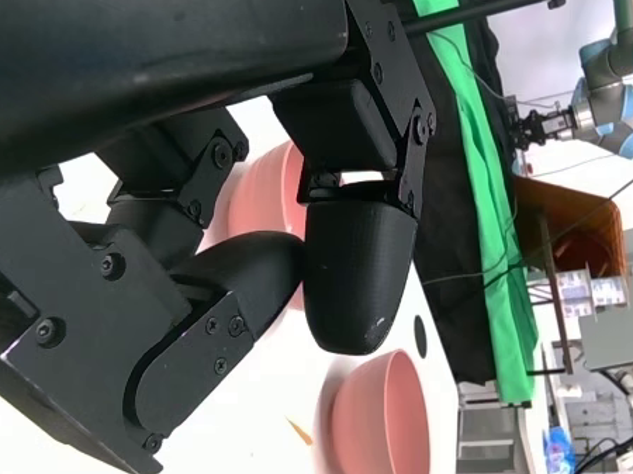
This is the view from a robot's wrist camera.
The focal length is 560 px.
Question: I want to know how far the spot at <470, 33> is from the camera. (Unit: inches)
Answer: 42.8 in.

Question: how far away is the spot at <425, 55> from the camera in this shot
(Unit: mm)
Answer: Somewhere near 935 mm.

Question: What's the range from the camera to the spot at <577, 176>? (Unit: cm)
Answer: 182.2 cm.

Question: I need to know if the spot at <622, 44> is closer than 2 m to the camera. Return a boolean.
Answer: true

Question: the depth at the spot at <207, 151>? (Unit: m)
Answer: The depth is 0.131 m.

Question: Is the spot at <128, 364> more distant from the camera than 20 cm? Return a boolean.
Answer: false

